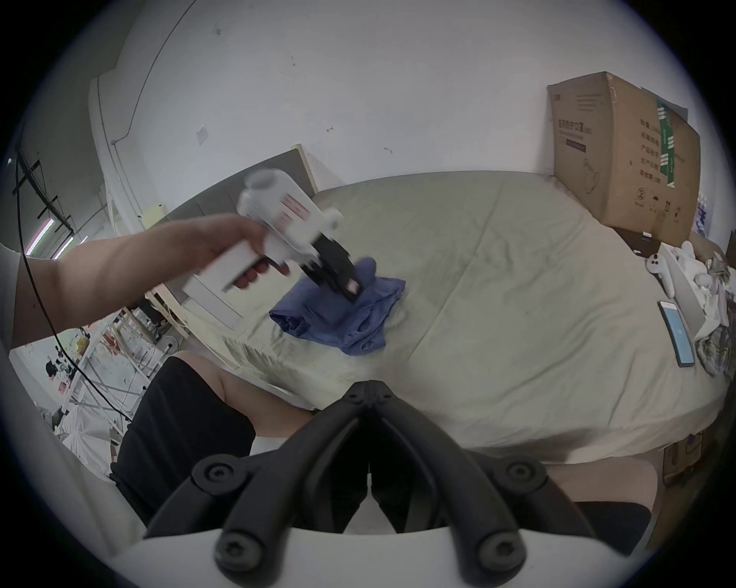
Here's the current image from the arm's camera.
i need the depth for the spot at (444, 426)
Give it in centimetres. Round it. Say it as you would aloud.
Twenty-two centimetres
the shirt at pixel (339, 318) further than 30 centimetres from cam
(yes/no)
Yes
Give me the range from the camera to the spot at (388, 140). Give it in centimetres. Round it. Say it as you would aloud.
One hundred four centimetres
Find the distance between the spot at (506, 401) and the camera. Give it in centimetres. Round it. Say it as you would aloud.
Twenty-one centimetres
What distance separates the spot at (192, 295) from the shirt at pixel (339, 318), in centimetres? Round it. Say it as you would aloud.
Twenty-two centimetres
